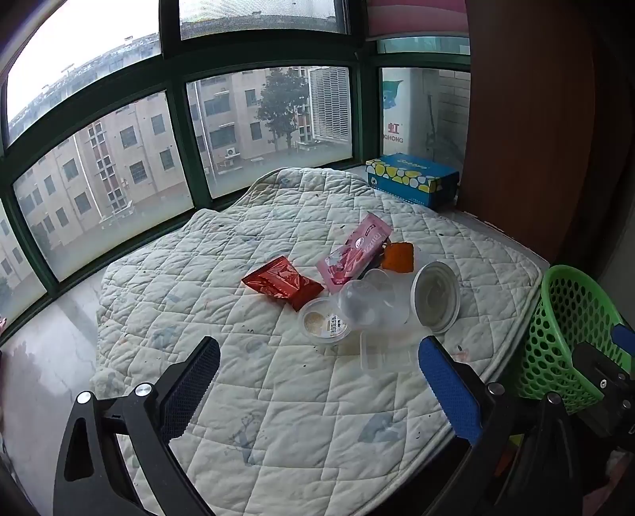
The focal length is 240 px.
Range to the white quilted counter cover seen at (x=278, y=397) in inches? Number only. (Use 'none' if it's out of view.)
10.0

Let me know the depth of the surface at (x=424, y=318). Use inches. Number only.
11.5

